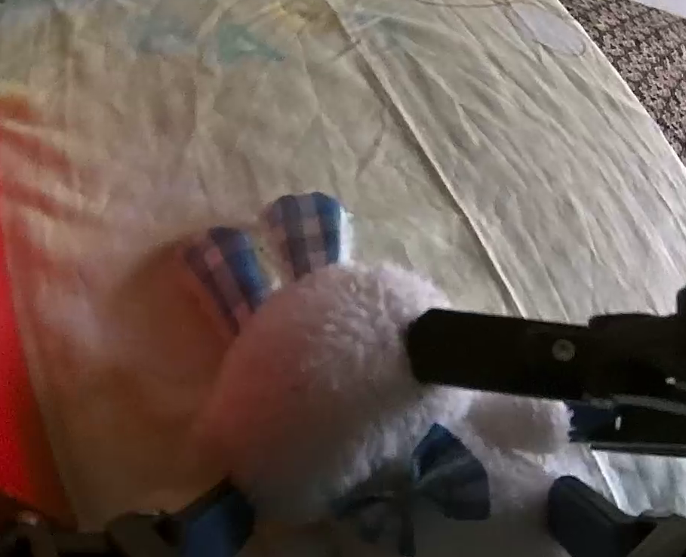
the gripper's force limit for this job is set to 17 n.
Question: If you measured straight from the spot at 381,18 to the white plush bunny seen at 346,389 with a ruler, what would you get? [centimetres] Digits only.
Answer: 26.0

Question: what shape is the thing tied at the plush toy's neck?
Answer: it's shaped like a bow.

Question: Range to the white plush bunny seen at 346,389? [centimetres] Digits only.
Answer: 12.0

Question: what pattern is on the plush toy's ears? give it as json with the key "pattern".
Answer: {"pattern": "checked"}

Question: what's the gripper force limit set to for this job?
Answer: it's set to 17 n.

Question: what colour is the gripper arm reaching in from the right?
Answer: it's black.

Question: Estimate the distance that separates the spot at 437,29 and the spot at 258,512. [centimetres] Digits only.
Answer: 29.5

